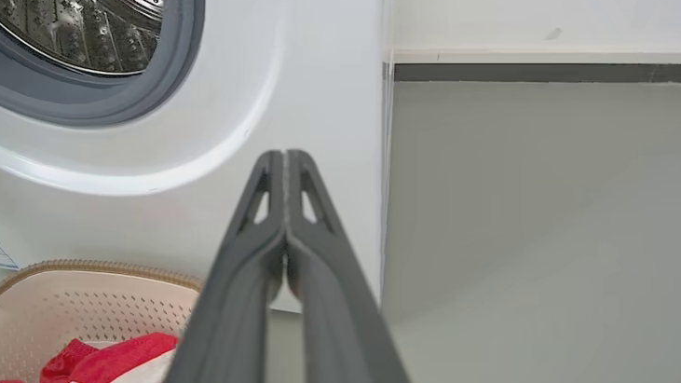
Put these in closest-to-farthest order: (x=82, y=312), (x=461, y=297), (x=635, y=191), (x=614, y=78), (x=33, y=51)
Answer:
(x=33, y=51), (x=82, y=312), (x=461, y=297), (x=635, y=191), (x=614, y=78)

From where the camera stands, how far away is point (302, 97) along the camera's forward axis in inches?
13.93

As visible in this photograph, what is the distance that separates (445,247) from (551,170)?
0.247 meters

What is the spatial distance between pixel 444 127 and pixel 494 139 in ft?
0.297

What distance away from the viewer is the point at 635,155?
0.815 metres

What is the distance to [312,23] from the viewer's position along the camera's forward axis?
30.8 centimetres

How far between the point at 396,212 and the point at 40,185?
515mm

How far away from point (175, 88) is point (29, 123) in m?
0.200

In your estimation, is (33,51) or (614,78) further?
(614,78)

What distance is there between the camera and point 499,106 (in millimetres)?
932

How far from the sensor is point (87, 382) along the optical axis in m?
0.513

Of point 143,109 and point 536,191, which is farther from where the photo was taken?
point 536,191

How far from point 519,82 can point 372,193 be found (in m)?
0.696

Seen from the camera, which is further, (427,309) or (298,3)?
(427,309)

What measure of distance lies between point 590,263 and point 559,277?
0.051m

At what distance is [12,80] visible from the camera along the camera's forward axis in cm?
42.7

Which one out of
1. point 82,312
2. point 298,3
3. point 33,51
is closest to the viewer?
point 298,3

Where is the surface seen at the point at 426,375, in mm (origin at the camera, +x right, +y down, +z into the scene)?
(98, 215, 580)

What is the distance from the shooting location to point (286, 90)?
0.351m

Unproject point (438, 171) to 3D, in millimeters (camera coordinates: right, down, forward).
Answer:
(166, -36, 818)

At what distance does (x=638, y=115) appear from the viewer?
885 millimetres

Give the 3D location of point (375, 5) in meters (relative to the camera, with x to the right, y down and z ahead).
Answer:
(0.024, -0.123, 0.295)

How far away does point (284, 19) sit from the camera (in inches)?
12.20
